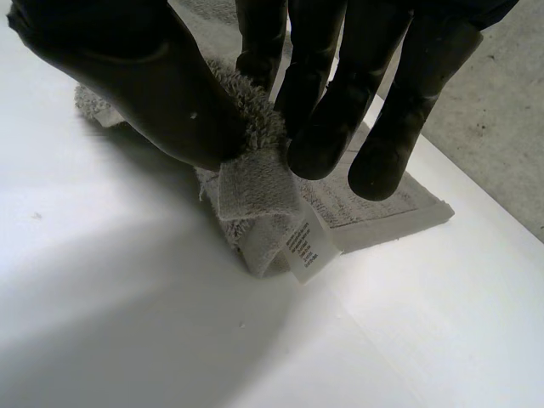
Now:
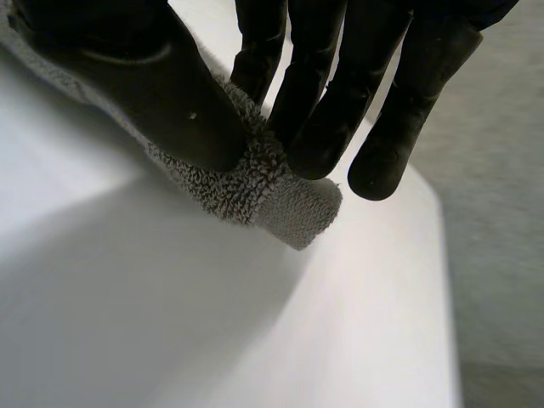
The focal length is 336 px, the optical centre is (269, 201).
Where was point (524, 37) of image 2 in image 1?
out of view
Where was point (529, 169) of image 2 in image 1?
out of view
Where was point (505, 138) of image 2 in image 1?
out of view
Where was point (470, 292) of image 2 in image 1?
out of view
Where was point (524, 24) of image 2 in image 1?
out of view
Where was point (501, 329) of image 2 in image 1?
out of view
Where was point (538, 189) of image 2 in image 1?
out of view
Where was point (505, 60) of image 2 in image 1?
out of view
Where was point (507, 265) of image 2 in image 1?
out of view
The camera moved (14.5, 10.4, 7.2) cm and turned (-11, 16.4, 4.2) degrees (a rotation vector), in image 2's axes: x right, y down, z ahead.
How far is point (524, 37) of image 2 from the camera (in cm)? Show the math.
Match in image 1: out of view, so can't triangulate
Depth by eye ≈ 47.4 cm
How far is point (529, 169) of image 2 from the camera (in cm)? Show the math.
Match in image 1: out of view, so can't triangulate
Depth by eye ≈ 52.5 cm
